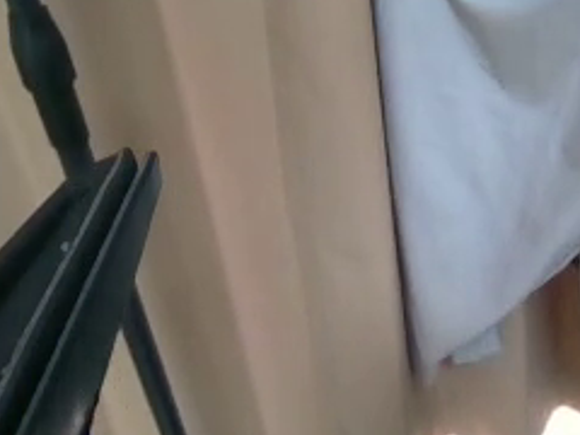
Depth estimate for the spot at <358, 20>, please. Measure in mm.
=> 654 mm
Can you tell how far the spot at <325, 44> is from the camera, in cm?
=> 67.2 cm
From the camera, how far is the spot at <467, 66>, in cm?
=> 65.1 cm
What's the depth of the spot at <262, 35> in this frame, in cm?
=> 73.4 cm
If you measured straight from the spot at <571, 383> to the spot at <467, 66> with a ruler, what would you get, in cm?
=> 55.6 cm
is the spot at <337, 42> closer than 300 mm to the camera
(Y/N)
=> N
